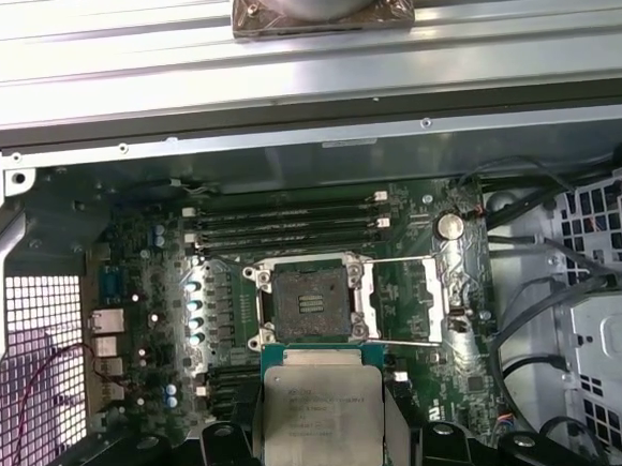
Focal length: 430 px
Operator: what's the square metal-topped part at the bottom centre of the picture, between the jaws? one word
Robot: processor
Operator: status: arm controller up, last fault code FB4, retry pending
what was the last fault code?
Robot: FB4
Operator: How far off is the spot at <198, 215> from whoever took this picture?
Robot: 32.9 centimeters
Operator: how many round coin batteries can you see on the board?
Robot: just one
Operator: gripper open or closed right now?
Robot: closed on a part
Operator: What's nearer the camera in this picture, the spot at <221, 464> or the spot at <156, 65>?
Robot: the spot at <221, 464>
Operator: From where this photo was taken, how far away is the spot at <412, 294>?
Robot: 33.5 centimeters
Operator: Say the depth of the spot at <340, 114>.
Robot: 19.3 centimeters
